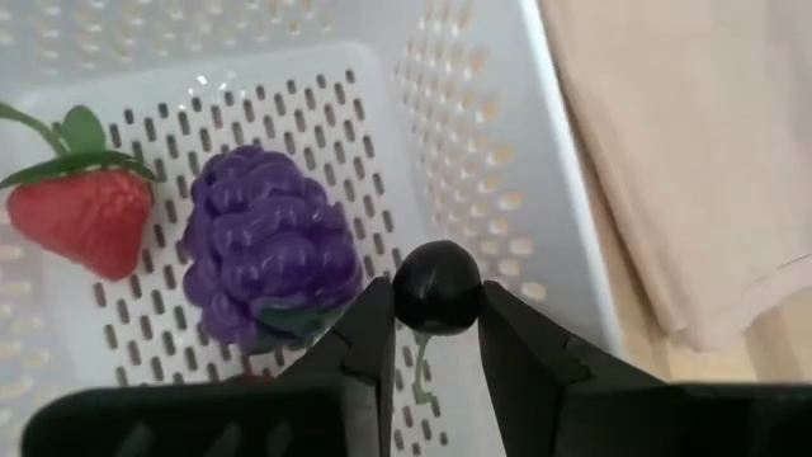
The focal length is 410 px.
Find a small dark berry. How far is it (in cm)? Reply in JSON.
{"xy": [435, 288], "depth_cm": 8.6}
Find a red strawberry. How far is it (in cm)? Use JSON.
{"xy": [83, 216], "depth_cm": 10.6}
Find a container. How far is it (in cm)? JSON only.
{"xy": [481, 114], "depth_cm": 9.7}
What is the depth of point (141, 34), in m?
0.115
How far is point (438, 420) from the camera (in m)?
0.142
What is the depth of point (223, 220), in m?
0.100
